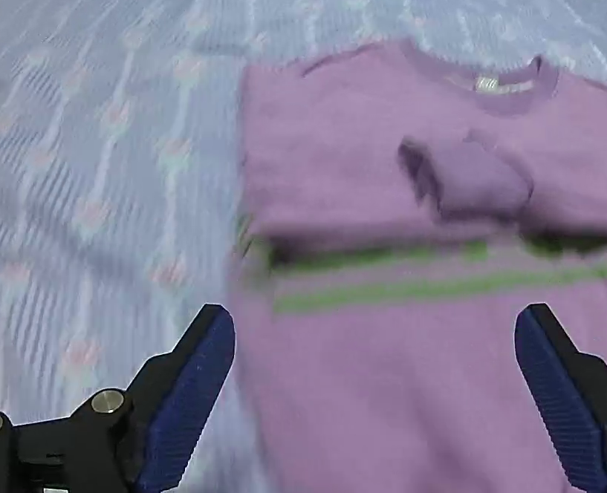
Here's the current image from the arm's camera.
### Is the separation between the purple sweater at (454, 355) and the camera under 20 in? True or false? Write None for anything that's not in the picture.
True

### Please report the distance between the lens and the point at (484, 94). [inches]
12.8 in

